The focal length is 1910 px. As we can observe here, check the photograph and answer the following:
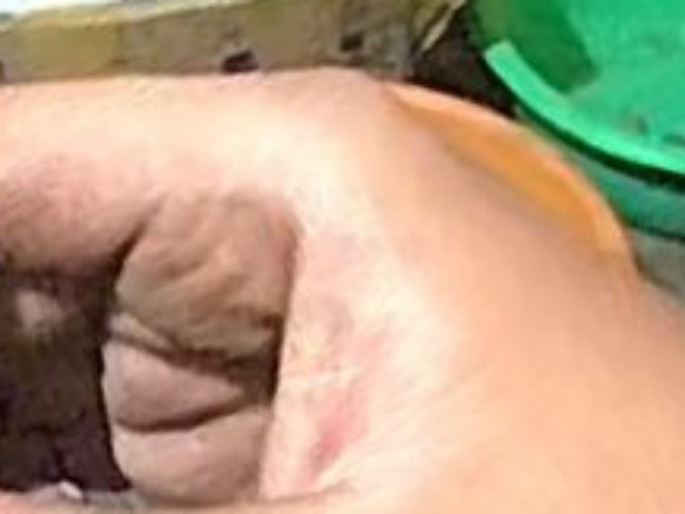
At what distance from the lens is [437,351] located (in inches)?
8.38

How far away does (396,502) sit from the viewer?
205mm

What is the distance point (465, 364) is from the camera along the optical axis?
0.698 ft

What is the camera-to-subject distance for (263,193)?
0.703 feet

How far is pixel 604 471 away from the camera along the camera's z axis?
0.695ft

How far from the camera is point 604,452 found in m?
0.213
